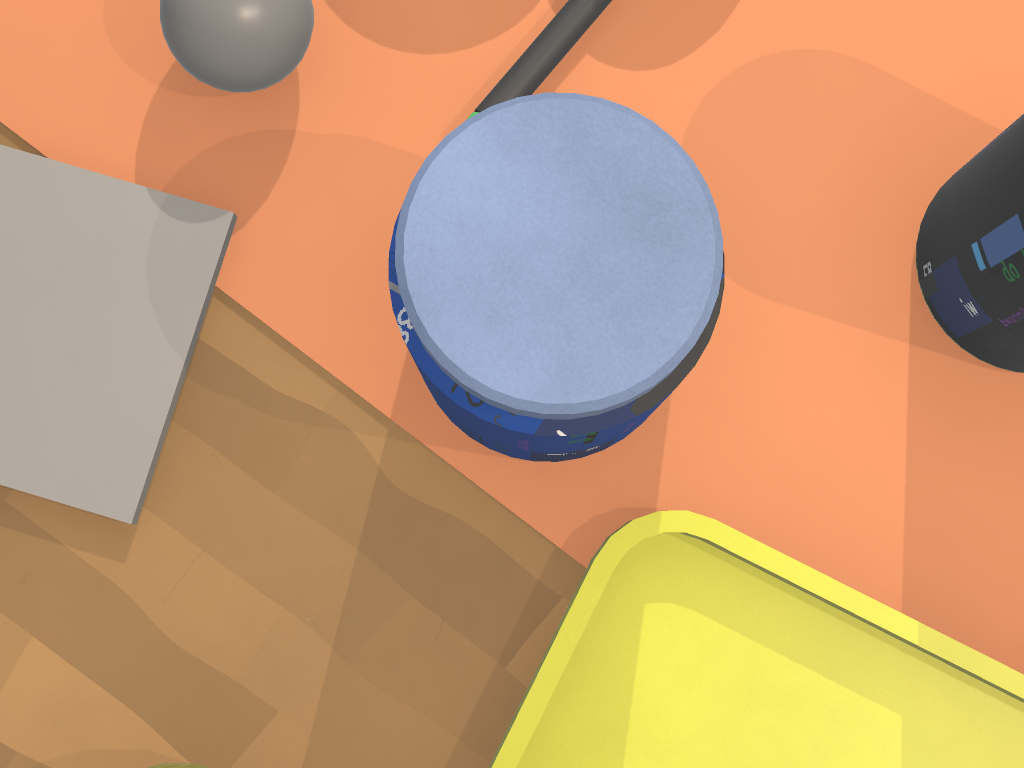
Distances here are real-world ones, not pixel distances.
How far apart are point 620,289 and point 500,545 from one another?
126mm

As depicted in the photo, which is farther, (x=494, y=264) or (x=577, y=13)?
(x=577, y=13)

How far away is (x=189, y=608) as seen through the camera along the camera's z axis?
0.395 meters

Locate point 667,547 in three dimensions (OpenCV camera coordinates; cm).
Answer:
(4.4, 4.6, 39.1)

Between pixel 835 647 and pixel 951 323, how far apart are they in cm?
9.7

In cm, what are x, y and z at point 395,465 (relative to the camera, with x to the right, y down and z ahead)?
(-3.4, 2.4, 40.0)

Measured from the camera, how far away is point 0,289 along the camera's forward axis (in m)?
0.398

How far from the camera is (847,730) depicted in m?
0.385

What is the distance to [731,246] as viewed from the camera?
40.5 cm

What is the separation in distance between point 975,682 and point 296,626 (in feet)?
0.628

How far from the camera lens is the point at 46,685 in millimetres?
392

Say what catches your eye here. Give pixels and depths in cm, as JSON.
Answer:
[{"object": "jar", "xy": [556, 273], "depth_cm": 29.3}]

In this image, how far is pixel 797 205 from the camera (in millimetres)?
407

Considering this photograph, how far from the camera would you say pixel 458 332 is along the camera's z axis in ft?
0.956

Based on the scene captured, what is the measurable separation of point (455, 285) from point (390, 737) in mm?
157

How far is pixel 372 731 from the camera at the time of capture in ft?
1.280
